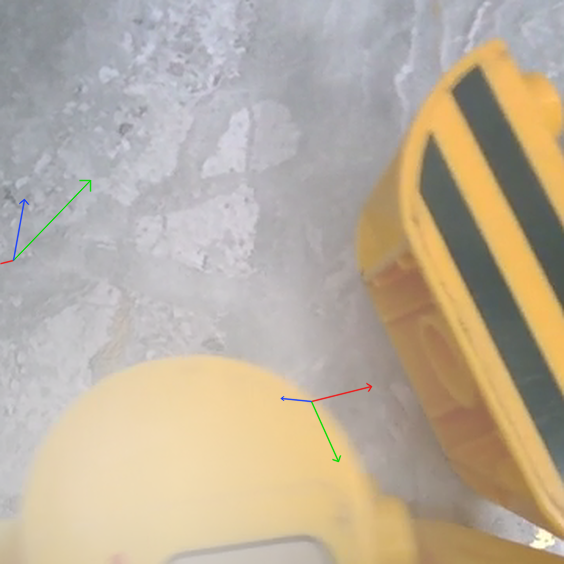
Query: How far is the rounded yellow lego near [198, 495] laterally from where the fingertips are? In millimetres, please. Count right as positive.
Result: -2
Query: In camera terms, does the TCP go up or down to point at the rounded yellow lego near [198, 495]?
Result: up
